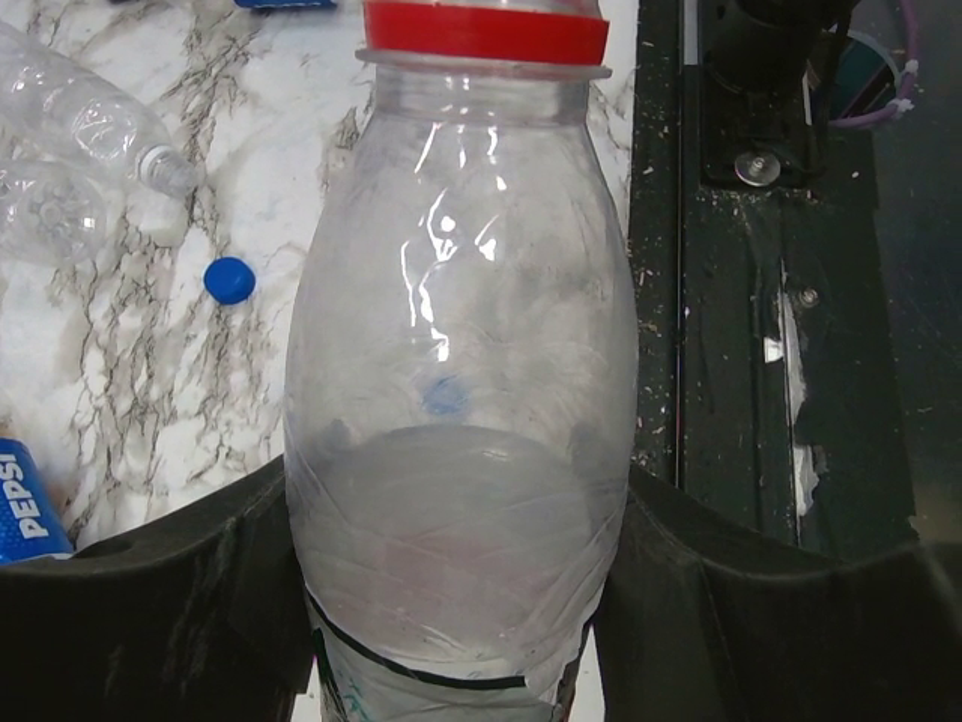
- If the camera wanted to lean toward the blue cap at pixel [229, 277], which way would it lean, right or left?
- left
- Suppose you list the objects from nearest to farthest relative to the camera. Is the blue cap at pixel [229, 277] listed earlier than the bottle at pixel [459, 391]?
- no
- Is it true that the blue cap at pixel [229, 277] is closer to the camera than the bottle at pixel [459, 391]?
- no
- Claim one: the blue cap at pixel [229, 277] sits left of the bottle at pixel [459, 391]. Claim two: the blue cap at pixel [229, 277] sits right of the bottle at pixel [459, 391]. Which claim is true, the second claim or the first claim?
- the first claim
